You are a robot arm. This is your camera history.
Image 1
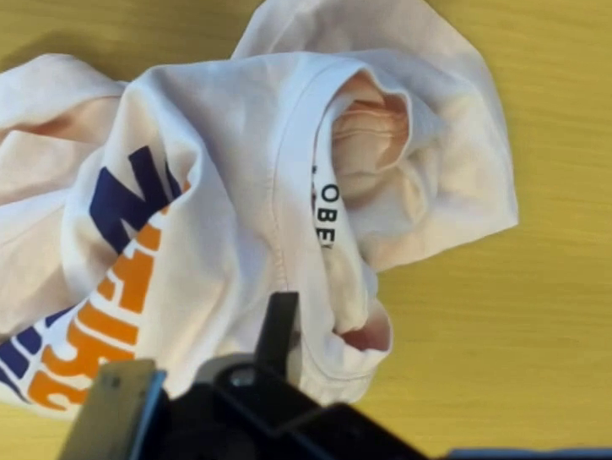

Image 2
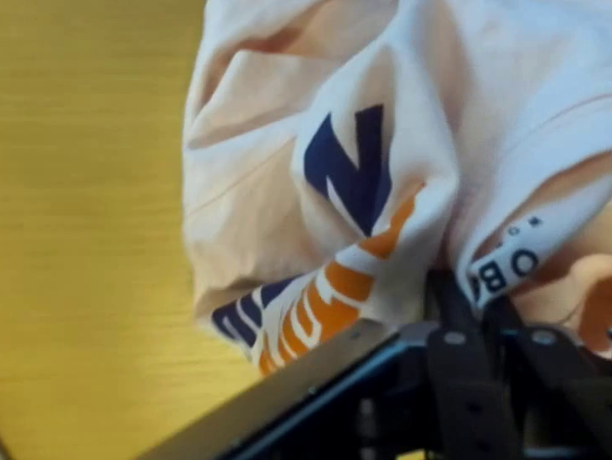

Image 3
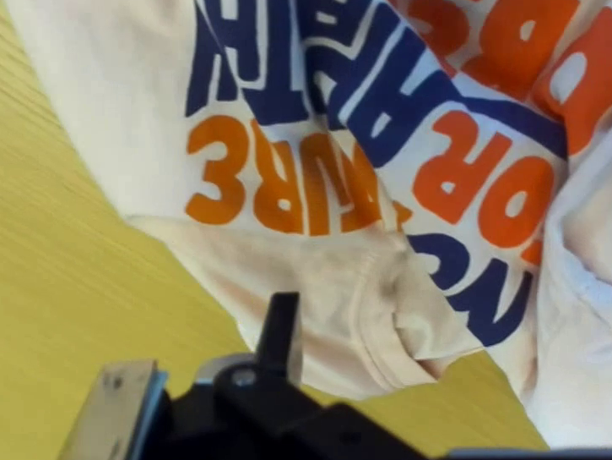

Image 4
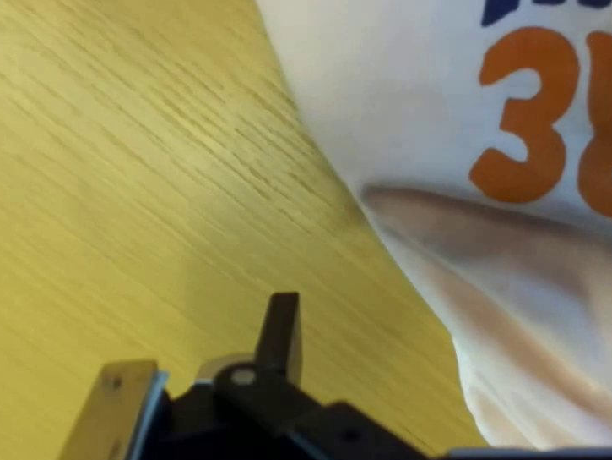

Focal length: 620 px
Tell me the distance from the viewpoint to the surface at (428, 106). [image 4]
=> Looking through the camera, the surface at (428, 106) is about 15.6 cm away.
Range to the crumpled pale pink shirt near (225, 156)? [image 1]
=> Measured from the camera, the crumpled pale pink shirt near (225, 156) is 24.6 cm away.
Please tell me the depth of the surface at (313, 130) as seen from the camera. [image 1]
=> The surface at (313, 130) has a depth from the camera of 23.9 cm.
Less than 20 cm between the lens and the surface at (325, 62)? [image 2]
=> No.
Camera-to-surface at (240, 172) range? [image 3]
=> Seen from the camera, the surface at (240, 172) lies at a depth of 24.9 cm.
